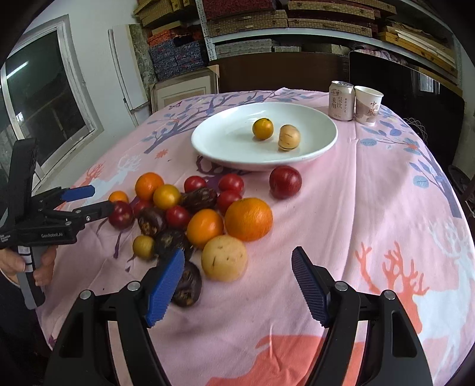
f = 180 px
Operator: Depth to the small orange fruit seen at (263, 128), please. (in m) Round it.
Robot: Its depth is about 0.29 meters.
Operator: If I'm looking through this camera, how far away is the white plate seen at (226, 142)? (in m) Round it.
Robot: 0.32 meters, roughly.
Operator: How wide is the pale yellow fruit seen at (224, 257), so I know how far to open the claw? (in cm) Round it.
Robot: It's about 4 centimeters across.
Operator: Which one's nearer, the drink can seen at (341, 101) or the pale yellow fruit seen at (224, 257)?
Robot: The pale yellow fruit, it seems.
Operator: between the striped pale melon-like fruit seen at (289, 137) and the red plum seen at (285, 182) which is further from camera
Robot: The striped pale melon-like fruit, by depth.
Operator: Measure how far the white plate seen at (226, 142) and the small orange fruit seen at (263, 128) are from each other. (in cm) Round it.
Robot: Close to 7 centimeters.
